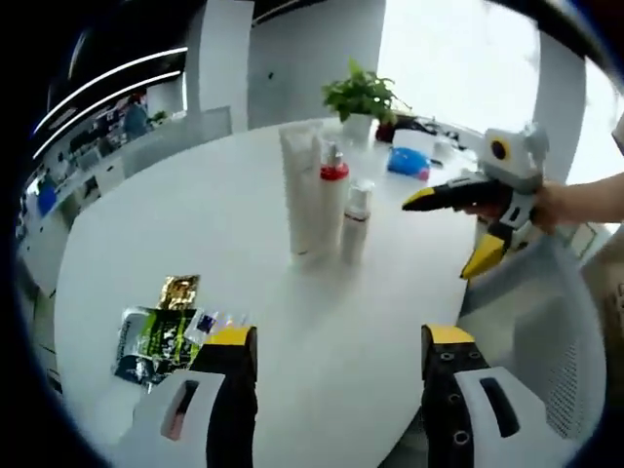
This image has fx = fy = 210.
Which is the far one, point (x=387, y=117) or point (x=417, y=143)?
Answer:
Point (x=387, y=117)
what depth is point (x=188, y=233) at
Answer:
Approx. 32.0 cm
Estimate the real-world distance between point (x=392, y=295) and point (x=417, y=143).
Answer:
Approx. 50.8 cm
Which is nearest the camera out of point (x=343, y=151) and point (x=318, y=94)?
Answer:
Point (x=343, y=151)
